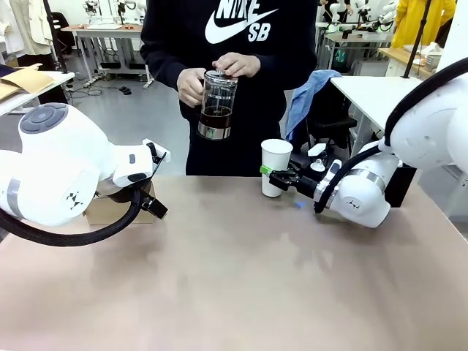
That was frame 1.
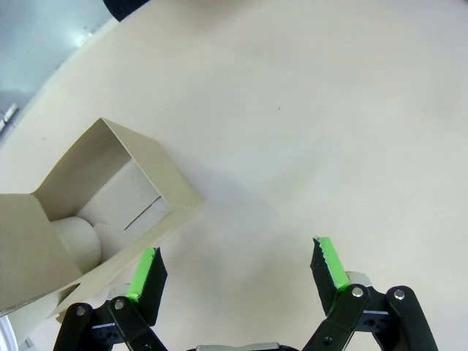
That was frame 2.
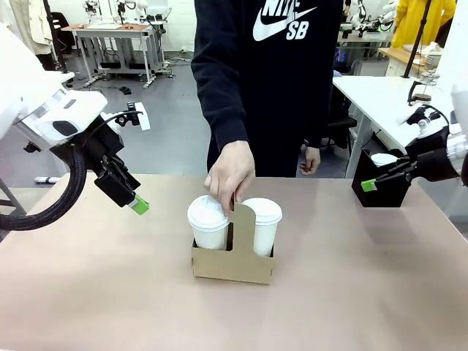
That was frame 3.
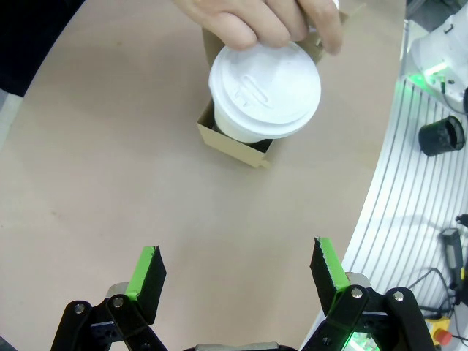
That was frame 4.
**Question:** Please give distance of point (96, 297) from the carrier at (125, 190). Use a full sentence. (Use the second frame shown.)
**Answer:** In the real scene, point (96, 297) and the carrier at (125, 190) are separated by 133 millimeters, point to point.

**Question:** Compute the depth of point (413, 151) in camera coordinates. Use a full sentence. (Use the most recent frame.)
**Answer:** Point (413, 151) is at a depth of 582 millimeters.

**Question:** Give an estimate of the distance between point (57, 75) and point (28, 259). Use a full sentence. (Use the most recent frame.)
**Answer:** In the real scene, point (57, 75) and point (28, 259) are separated by 317 millimeters, point to point.

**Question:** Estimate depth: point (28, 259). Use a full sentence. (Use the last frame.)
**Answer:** From the lens, point (28, 259) is about 333 millimeters away.

